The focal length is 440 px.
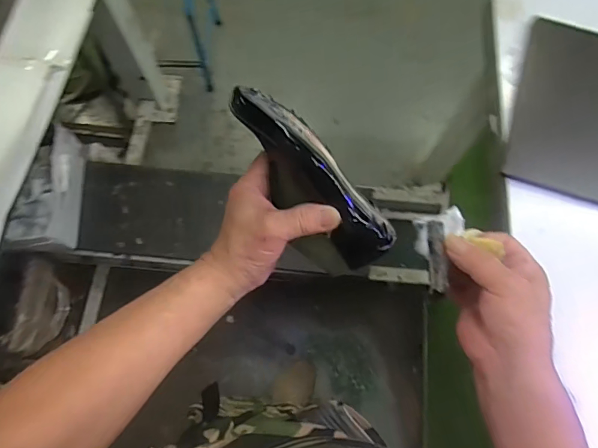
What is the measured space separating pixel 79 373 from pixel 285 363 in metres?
1.129

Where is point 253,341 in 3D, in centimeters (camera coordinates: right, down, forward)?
(-14.4, 37.3, 139.4)

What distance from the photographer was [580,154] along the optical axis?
3.024 ft

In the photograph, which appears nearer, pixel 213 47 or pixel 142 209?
pixel 142 209

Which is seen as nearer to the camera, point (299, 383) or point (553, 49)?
point (553, 49)

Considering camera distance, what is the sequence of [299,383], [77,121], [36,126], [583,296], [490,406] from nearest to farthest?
[490,406] → [583,296] → [36,126] → [299,383] → [77,121]

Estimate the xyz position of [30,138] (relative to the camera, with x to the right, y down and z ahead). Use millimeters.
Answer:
(-502, -160, 825)

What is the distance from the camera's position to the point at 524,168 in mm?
1021

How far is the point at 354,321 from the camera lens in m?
1.393

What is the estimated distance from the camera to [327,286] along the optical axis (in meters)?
1.411

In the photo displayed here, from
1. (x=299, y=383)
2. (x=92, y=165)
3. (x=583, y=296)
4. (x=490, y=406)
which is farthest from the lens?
(x=299, y=383)

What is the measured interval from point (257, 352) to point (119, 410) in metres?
1.088

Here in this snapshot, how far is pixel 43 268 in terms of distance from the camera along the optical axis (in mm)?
1252

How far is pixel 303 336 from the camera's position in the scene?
139.9 cm

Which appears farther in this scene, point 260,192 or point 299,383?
point 299,383

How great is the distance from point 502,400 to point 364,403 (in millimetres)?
1040

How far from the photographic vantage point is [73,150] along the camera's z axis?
1.146m

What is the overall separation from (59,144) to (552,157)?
115.8cm

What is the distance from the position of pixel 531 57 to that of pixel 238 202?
84.1 cm

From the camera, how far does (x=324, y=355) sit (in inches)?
54.58

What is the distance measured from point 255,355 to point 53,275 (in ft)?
2.111

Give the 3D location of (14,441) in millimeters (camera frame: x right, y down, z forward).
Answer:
(-187, 143, 289)

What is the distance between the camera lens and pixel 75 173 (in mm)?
1158
